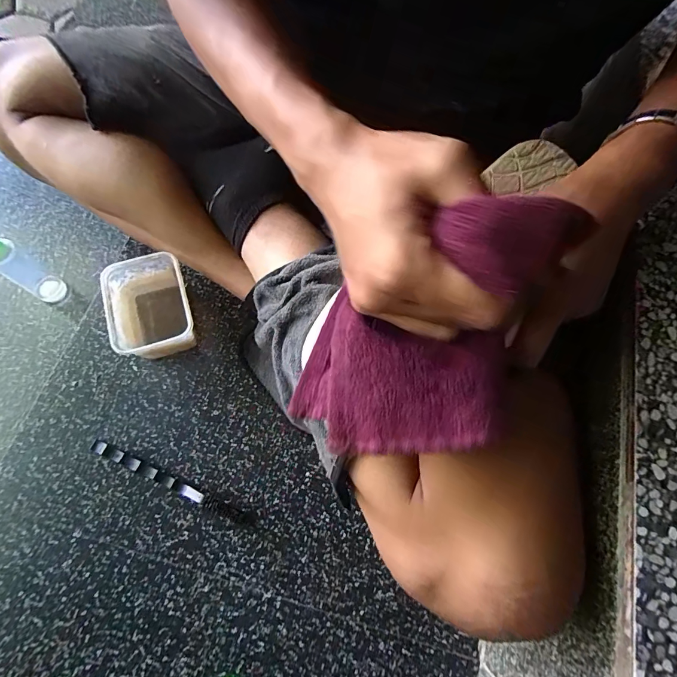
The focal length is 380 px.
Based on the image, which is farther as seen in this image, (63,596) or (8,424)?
(8,424)

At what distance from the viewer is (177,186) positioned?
383 millimetres

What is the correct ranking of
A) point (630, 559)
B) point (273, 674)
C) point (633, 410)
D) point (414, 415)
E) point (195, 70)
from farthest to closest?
point (195, 70)
point (273, 674)
point (633, 410)
point (630, 559)
point (414, 415)

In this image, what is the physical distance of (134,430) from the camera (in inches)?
15.82

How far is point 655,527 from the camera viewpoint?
0.23 metres

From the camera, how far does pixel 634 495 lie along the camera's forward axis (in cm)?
23.1

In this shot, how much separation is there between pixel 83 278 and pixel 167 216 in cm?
36.4

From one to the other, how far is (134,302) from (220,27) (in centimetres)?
29.8

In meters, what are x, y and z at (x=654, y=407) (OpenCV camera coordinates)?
(0.209, 0.046, 0.250)

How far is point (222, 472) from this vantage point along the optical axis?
39.0 cm

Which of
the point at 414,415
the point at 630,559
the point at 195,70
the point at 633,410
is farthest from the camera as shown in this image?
the point at 195,70

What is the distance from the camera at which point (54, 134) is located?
0.37 m

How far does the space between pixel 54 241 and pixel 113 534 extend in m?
0.53

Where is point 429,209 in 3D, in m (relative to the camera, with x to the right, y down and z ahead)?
(0.041, -0.058, 0.171)

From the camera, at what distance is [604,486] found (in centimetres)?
25.3

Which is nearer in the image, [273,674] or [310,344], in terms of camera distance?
[310,344]

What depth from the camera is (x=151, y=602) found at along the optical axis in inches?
13.72

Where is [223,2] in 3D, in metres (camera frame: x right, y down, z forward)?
(-0.075, -0.221, 0.249)

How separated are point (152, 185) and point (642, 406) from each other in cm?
44.5

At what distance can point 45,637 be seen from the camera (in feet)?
1.10

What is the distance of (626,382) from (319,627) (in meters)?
0.33

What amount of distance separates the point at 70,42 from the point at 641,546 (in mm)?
622

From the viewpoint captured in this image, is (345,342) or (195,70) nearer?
(345,342)
